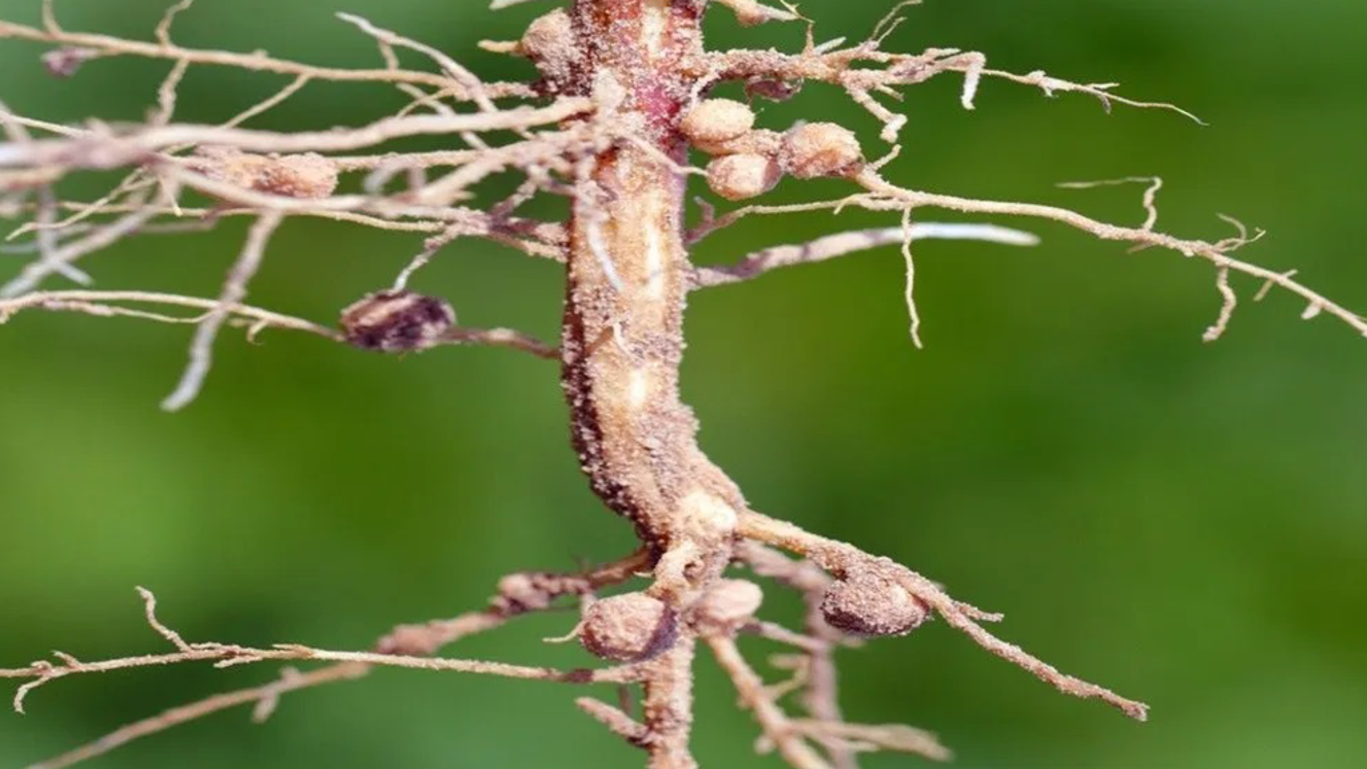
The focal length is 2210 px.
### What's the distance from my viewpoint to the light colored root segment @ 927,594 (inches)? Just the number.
3.9

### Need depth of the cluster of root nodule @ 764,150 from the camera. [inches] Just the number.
3.9

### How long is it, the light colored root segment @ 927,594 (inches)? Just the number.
0.8

